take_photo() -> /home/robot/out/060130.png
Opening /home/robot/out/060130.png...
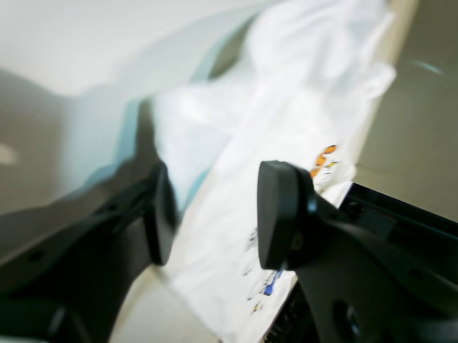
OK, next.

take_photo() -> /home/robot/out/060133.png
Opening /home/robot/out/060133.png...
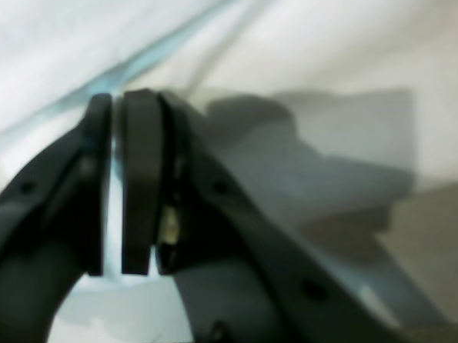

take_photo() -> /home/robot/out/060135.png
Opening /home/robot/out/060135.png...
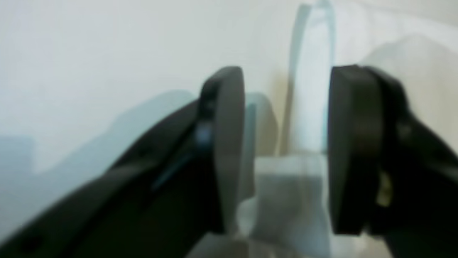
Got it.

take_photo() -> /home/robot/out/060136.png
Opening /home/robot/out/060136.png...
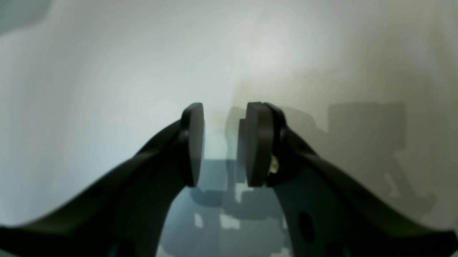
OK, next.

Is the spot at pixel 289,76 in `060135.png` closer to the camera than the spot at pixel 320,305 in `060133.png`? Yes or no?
No.

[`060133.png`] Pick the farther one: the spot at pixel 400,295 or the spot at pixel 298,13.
spot at pixel 400,295

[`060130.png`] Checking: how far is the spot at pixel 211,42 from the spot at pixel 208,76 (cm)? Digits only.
1.5

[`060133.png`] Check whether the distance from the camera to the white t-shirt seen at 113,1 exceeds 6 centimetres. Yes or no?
Yes.

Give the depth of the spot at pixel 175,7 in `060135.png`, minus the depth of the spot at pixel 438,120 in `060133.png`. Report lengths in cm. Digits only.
3.7

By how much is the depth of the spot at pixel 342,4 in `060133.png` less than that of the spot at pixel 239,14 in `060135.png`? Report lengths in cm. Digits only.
4.7

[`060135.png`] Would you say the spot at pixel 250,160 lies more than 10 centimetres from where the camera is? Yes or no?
Yes.

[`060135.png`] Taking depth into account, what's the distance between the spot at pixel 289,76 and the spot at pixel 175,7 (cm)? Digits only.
5.0

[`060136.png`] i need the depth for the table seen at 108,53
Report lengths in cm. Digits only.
14.7

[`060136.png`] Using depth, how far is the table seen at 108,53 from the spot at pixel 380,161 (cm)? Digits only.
21.5

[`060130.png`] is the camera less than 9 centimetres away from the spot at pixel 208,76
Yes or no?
No.

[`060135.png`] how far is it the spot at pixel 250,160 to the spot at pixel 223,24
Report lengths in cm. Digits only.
5.3

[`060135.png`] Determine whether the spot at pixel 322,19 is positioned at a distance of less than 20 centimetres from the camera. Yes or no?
Yes.

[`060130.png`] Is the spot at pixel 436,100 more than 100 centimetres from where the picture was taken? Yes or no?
No.

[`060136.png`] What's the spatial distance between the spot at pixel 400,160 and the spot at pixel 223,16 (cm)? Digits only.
16.1

